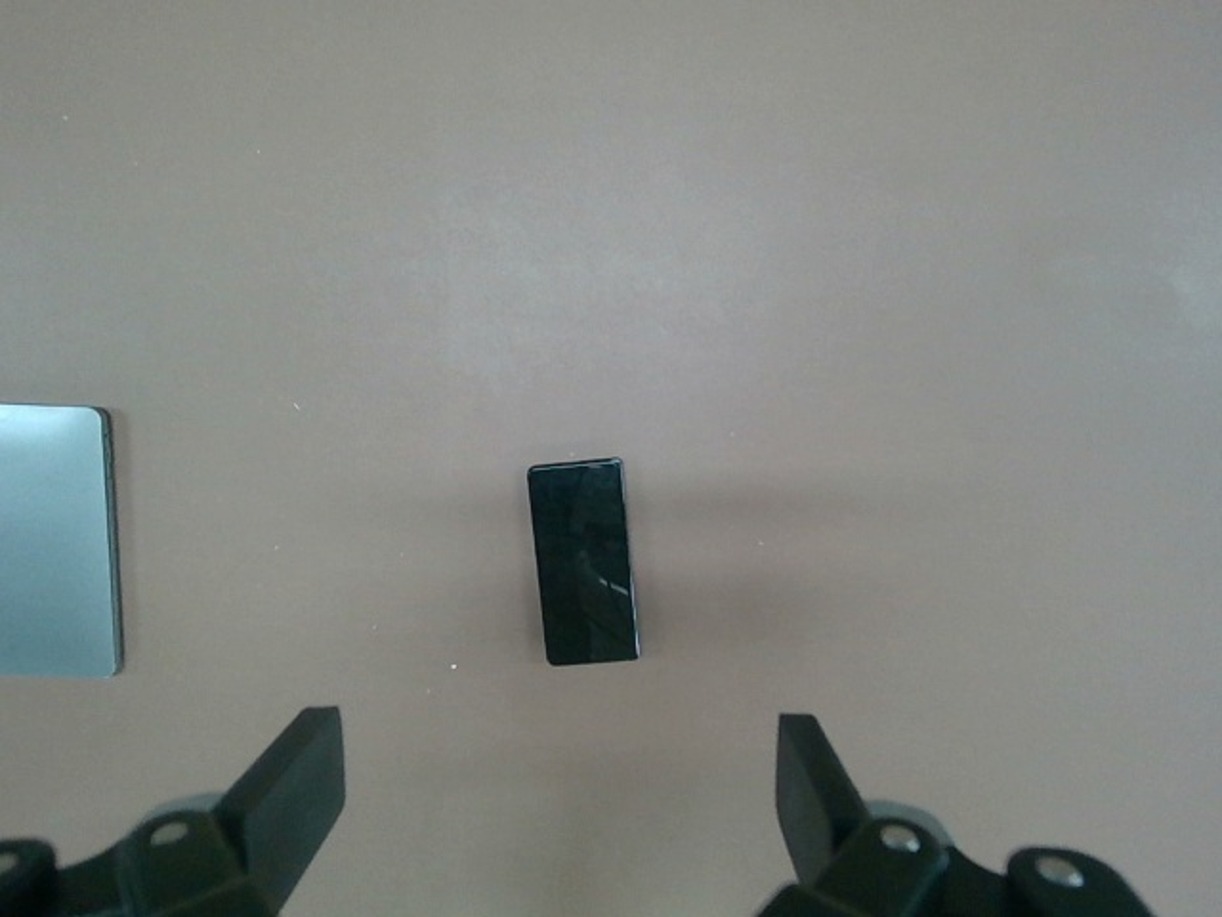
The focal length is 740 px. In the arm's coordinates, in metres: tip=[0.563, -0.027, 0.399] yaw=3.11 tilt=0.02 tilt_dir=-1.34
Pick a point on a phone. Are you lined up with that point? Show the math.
Phone: pixel (579, 516)
Spot straight below the gripper: (599, 490)
Error right in the picture ≈ -0.015 m
Error up in the picture ≈ -0.019 m
Picture right, in the arm's axes = (cos(yaw), sin(yaw)) = (cos(3.11), sin(3.11)) = (-1.000, 0.032)
Picture up, in the arm's axes = (-sin(yaw), cos(yaw)) = (-0.032, -1.000)
Move = error right × picture right + error up × picture up = -0.015 × (-1.000, 0.032) + (-0.019) × (-0.032, -1.000) = (0.016, 0.019) m
Target = tip + move = (0.563, -0.027) + (0.016, 0.019) = (0.579, -0.008) m
Length of the move = √(0.016² + 0.019²) = 0.025 m
Lined up (within 0.02 m)? 0.025 ≥ 0.02, so no
